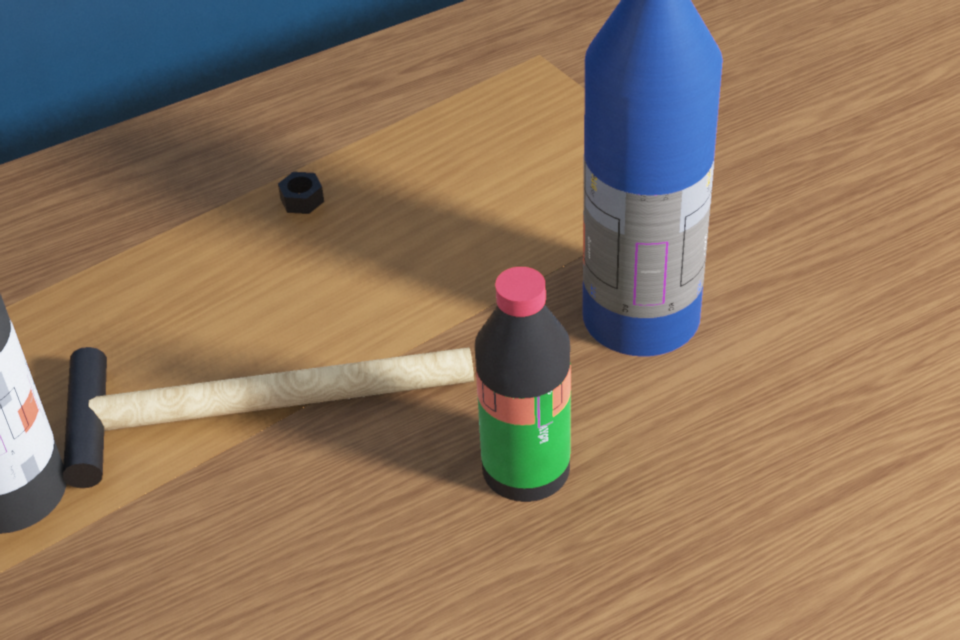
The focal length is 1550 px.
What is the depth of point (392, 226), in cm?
123.9
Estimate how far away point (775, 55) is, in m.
1.38
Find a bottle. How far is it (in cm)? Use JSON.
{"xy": [523, 391], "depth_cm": 96.1}
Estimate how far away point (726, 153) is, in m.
1.29
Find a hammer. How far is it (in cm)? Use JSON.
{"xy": [229, 397], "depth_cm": 108.8}
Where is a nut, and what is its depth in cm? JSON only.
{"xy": [295, 194], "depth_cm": 124.6}
